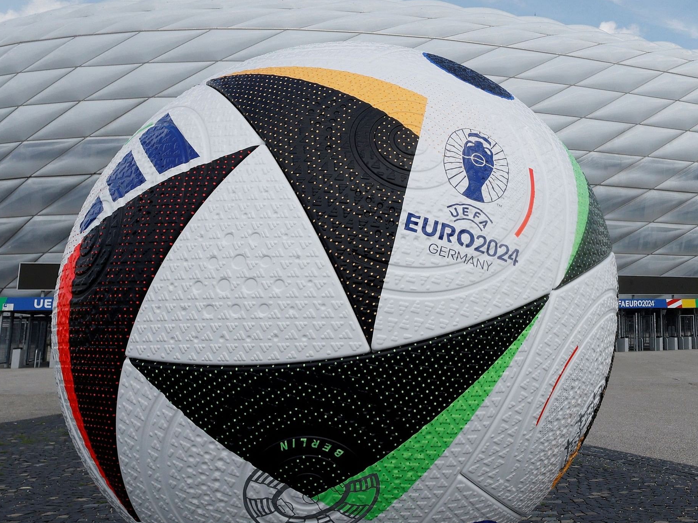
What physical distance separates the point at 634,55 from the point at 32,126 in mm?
35811

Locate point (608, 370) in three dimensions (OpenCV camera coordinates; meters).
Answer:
(0.90, 0.38, 2.27)

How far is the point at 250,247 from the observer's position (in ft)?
5.63

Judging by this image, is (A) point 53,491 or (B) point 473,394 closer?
(B) point 473,394

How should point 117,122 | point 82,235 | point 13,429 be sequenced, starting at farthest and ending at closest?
point 117,122 > point 13,429 > point 82,235

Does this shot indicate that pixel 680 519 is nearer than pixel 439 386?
No

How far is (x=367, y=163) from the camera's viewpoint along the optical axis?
70.4 inches

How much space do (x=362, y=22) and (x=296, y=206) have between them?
39.1 meters

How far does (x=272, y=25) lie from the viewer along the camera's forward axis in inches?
1506

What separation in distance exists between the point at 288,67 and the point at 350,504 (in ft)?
4.41

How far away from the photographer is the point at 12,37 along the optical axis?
1641 inches

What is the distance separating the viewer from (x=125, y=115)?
3684 centimetres

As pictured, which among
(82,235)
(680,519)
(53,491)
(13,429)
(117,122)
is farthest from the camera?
(117,122)

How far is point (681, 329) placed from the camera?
35.2 m

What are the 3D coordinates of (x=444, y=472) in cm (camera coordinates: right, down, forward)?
(26, 56, 175)

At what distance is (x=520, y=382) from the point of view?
5.86 feet

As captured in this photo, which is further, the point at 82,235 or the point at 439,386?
the point at 82,235

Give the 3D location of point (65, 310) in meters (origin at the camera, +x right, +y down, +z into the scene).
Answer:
(-0.84, 0.15, 2.05)

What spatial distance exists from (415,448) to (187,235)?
2.66ft

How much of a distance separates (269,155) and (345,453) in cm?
81

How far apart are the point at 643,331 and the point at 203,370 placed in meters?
37.1

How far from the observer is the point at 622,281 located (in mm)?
37072

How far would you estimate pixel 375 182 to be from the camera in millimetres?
1754
